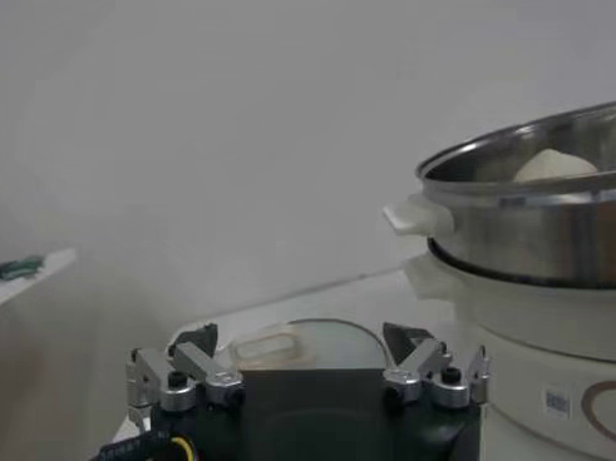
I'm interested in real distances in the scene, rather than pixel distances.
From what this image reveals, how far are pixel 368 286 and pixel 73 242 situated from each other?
53.6 cm

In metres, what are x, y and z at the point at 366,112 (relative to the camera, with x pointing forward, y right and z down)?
(0.681, 0.095, -0.193)

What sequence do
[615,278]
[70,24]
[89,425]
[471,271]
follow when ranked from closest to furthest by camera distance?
[615,278] → [471,271] → [70,24] → [89,425]

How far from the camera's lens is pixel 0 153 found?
0.68 meters

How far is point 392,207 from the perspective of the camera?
1.283ft

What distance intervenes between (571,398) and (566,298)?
0.08 m

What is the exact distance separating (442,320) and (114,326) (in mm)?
593

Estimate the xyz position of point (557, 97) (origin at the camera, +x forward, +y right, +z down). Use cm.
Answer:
(68.3, 39.7, -21.3)

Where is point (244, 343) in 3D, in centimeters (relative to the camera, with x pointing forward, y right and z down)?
(50.1, -7.9, 13.9)

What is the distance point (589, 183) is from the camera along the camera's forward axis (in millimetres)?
244

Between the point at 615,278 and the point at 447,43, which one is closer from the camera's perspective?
the point at 615,278

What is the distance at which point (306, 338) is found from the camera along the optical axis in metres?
0.59

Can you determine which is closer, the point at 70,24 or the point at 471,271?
the point at 471,271

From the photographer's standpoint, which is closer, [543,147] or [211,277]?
[543,147]

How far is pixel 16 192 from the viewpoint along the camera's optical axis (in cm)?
69.5

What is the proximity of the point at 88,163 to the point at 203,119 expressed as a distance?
8.58 inches

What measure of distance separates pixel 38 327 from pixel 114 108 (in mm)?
455

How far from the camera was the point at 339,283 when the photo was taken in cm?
75.5

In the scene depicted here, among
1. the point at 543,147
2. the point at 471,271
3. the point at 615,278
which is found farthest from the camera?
the point at 543,147

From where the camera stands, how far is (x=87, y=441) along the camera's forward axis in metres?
0.83

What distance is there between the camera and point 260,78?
26.07 inches

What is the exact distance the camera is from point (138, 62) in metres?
0.65

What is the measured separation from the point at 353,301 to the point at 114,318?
0.46m
